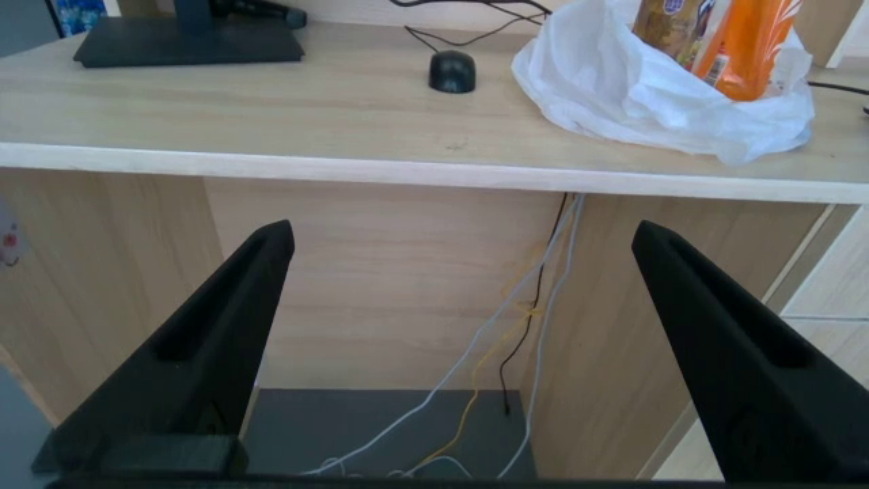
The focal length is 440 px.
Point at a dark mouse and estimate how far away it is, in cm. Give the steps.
Location: (451, 68)
Opposite edges: (429, 71), (474, 71)
Apparent span = 474 - 429 = 45 px
True span ~ 4.6 cm
Distance = focal length * true span / apparent span = 440 * 4.6 / 45 = 45.0 cm
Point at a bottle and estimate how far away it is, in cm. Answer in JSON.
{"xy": [735, 67], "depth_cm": 43.6}
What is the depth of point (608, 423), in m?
0.74
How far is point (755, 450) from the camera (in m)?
0.08
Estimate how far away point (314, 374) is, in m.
1.24
